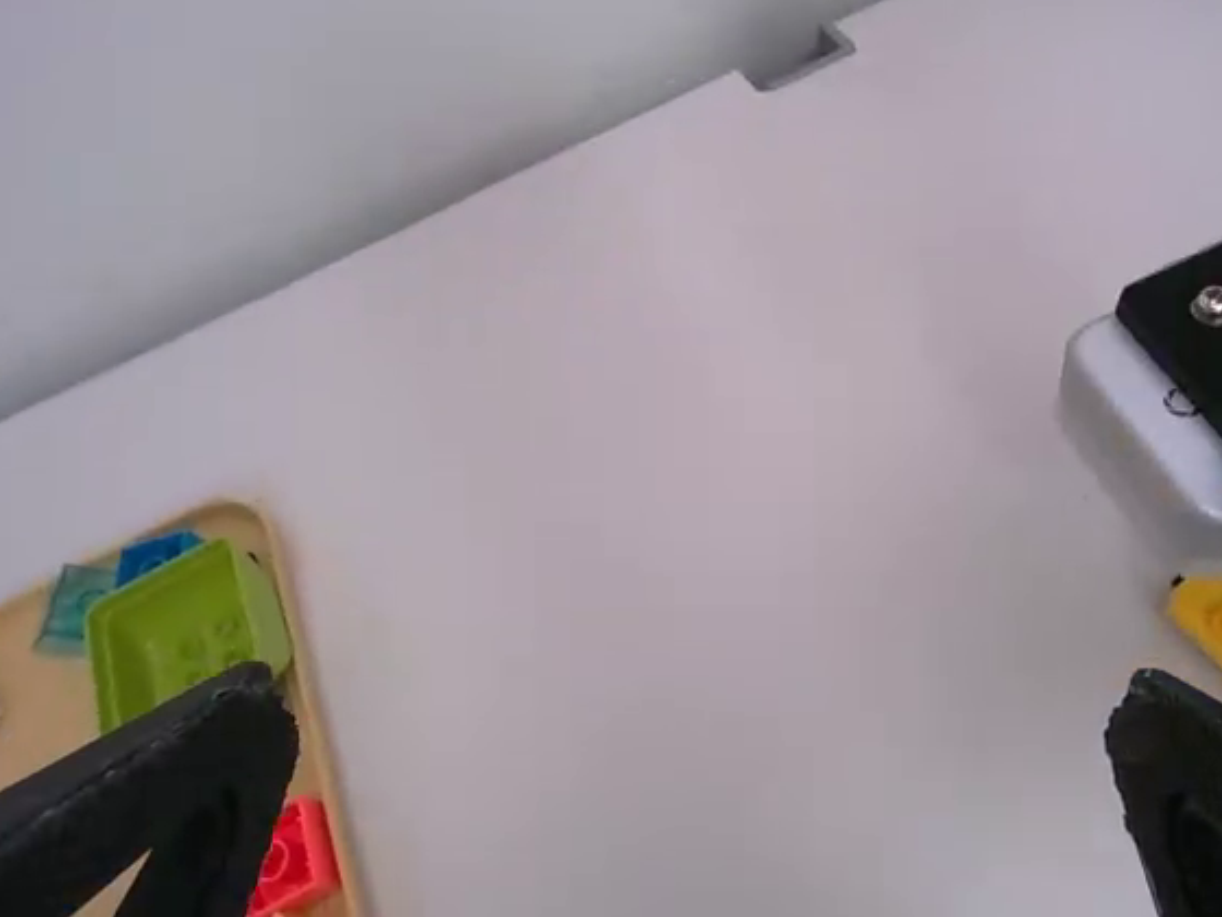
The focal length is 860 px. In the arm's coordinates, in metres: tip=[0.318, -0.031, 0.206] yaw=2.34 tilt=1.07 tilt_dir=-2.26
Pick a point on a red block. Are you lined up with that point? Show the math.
Red block: pixel (295, 863)
Going straight down, the gripper lands at: (841, 899)
Error right in the image ≈ -0.187 m
Error up in the image ≈ 0.013 m
Image right, in the arm's axes = (cos(yaw), sin(yaw)) = (cos(2.34), sin(2.34)) = (-0.696, 0.718)
Image up, in the arm's axes = (-sin(yaw), cos(yaw)) = (-0.718, -0.696)
Move = error right * image right + error up * image up = -0.187 * (-0.696, 0.718) + 0.013 * (-0.718, -0.696) = (0.121, -0.143) m
Goal = tip + move = (0.318, -0.031) + (0.121, -0.143) = (0.439, -0.174) m
Distance to move = sqrt(0.121^2 + (-0.143)^2) = 0.187 m
Lined up (within 0.02 m)? 0.187 >= 0.02, so no
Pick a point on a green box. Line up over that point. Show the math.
Green box: pixel (190, 629)
Going straight down, the gripper lands at: (841, 899)
Error right in the image ≈ -0.255 m
Error up in the image ≈ 0.099 m
Image right, in the arm's axes = (cos(yaw), sin(yaw)) = (cos(2.34), sin(2.34)) = (-0.696, 0.718)
Image up, in the arm's axes = (-sin(yaw), cos(yaw)) = (-0.718, -0.696)
Move = error right * image right + error up * image up = -0.255 * (-0.696, 0.718) + 0.099 * (-0.718, -0.696) = (0.106, -0.252) m
Goal = tip + move = (0.318, -0.031) + (0.106, -0.252) = (0.424, -0.283) m
Distance to move = sqrt(0.106^2 + (-0.252)^2) = 0.273 m
Lined up before moving (within 0.02 m)? 0.273 >= 0.02, so no
